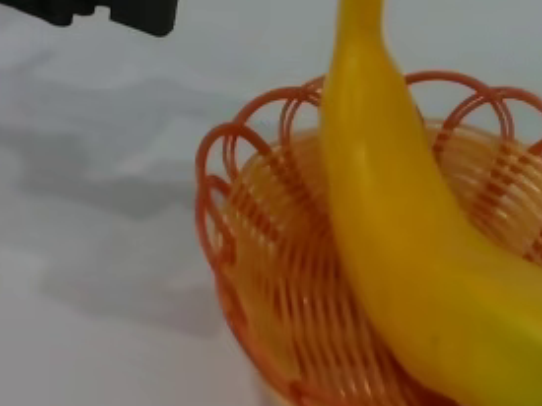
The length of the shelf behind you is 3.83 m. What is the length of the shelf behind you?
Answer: 3.83 m
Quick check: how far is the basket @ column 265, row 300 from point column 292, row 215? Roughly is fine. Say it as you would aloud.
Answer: Thirty-four millimetres.
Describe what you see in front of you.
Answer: A yellow banana rests in a woven orange basket with a looped rim, on a pale surface with soft grey shadows. A dark part pokes into view at the top left corner.
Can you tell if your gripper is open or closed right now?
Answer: No, only a dark part at the top left edge is in view, so I can't tell whether my gripper is open or closed.
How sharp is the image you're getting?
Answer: Somewhat soft and blurry.
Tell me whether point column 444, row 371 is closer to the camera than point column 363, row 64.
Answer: Yes.
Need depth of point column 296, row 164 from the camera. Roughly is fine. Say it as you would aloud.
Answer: Three hundred eighty-four millimetres.
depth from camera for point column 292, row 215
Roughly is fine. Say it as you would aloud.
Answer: Three hundred seventy-eight millimetres.
